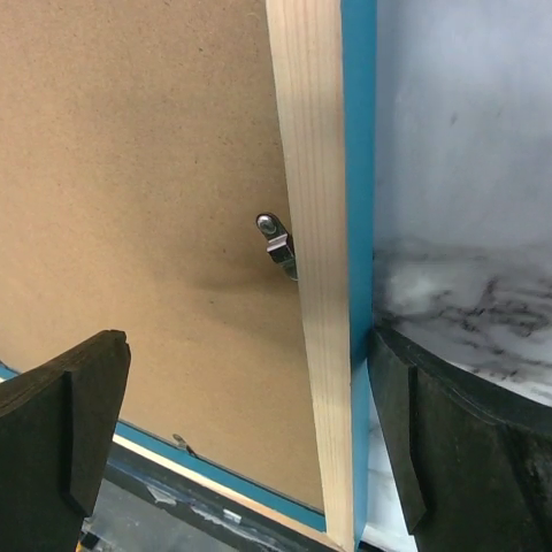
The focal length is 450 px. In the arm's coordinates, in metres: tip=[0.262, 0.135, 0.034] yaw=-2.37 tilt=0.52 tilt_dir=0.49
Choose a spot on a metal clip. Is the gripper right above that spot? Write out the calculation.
Metal clip: at (281, 250)
Spot straight below the gripper: (273, 303)
Offset right in the image ~ 0.004 m
Offset up in the image ~ 0.026 m
Image right, in the arm's axes = (cos(yaw), sin(yaw)) = (cos(-2.37), sin(-2.37)) = (-0.717, -0.697)
Image up, in the arm's axes = (-sin(yaw), cos(yaw)) = (0.697, -0.717)
Move = offset right * image right + offset up * image up = 0.004 * (-0.717, -0.697) + 0.026 * (0.697, -0.717) = (0.015, -0.021) m
Target = tip + move = (0.262, 0.135) + (0.015, -0.021) = (0.277, 0.114) m
Distance to move = sqrt(0.015**2 + (-0.021)**2) = 0.026 m
Lined up (within 0.02 m)? 0.026 >= 0.02, so no
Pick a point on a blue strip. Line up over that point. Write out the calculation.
Blue strip: at (291, 508)
Spot straight below the gripper: (273, 303)
Offset right in the image ~ 0.014 m
Offset up in the image ~ -0.156 m
Image right, in the arm's axes = (cos(yaw), sin(yaw)) = (cos(-2.37), sin(-2.37)) = (-0.717, -0.697)
Image up, in the arm's axes = (-sin(yaw), cos(yaw)) = (0.697, -0.717)
Move = offset right * image right + offset up * image up = 0.014 * (-0.717, -0.697) + (-0.156) * (0.697, -0.717) = (-0.119, 0.102) m
Target = tip + move = (0.262, 0.135) + (-0.119, 0.102) = (0.143, 0.237) m
Distance to move = sqrt((-0.119)**2 + 0.102**2) = 0.157 m
Lined up before moving (within 0.02 m)? 0.157 >= 0.02, so no
